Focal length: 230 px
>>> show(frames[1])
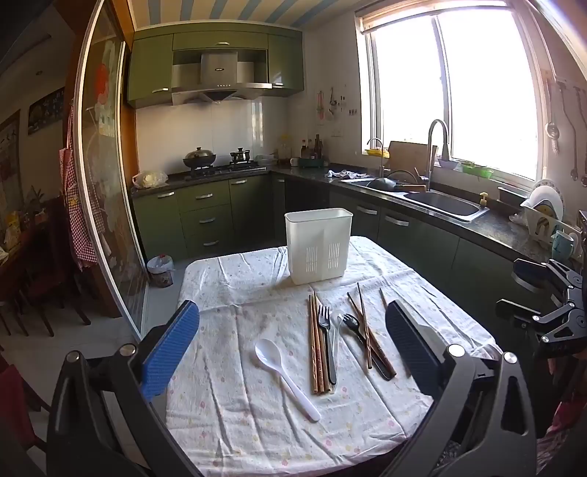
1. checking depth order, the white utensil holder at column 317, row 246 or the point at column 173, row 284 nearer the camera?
white utensil holder at column 317, row 246
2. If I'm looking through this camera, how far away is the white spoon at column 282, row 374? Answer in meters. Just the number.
0.294
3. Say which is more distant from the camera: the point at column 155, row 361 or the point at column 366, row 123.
point at column 366, row 123
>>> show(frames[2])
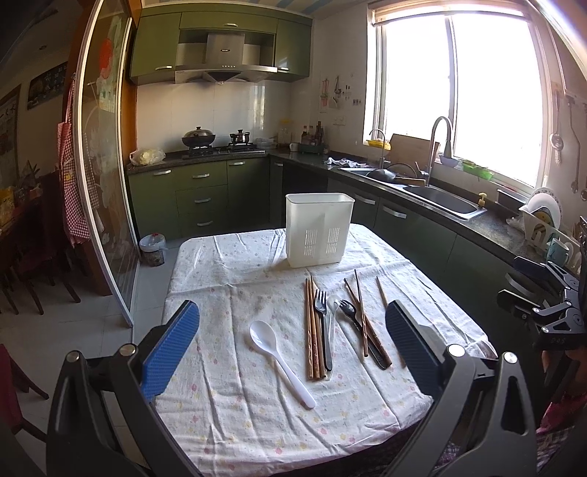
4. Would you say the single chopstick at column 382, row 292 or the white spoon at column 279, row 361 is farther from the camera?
single chopstick
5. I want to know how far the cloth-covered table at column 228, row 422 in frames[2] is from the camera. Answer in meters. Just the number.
0.203
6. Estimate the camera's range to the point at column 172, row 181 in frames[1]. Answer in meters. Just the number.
1.735
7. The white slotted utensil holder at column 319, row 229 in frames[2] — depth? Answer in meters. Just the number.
0.480
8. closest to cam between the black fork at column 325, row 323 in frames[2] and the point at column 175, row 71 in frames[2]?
black fork at column 325, row 323 in frames[2]
